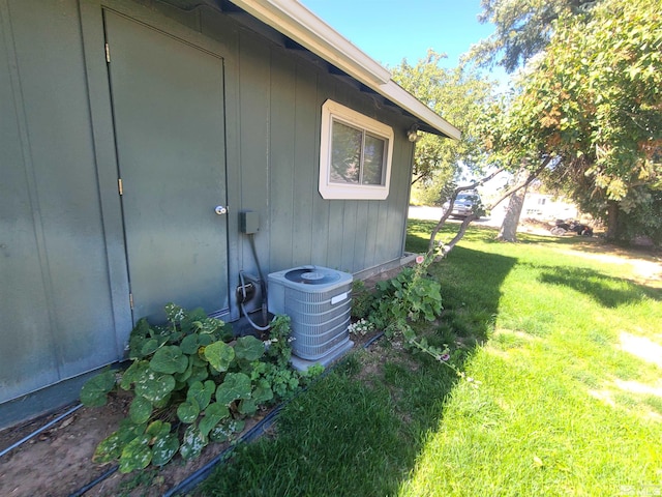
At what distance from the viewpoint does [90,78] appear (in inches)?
58.6

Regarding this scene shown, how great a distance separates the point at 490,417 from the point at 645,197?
9.72 meters

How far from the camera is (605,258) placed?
24.7ft

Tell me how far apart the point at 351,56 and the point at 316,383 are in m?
2.43

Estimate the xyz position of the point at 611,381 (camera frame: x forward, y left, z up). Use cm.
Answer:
(218, -221, -105)

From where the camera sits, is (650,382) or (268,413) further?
(650,382)

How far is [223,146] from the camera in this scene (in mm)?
2133

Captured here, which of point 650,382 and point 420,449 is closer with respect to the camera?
point 420,449

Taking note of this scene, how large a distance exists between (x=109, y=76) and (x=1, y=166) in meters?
0.70

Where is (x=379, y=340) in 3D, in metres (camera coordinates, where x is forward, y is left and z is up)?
(2.58, -0.45, -0.85)

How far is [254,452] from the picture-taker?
134 centimetres

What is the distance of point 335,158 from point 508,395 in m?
2.78

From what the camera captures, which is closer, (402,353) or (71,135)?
(71,135)

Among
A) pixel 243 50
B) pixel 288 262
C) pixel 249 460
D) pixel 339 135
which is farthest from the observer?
pixel 339 135

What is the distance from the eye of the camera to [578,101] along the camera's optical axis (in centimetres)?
329

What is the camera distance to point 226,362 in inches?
57.4

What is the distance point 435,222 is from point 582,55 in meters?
10.7

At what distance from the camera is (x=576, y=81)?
10.5ft

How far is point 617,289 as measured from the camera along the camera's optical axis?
14.6 feet

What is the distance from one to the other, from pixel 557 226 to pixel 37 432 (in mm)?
16993

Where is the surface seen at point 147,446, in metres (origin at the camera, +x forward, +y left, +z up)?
(1.26, 0.84, -0.90)

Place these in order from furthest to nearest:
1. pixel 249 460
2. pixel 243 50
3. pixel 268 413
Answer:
1. pixel 243 50
2. pixel 268 413
3. pixel 249 460

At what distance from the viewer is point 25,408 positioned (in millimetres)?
1465
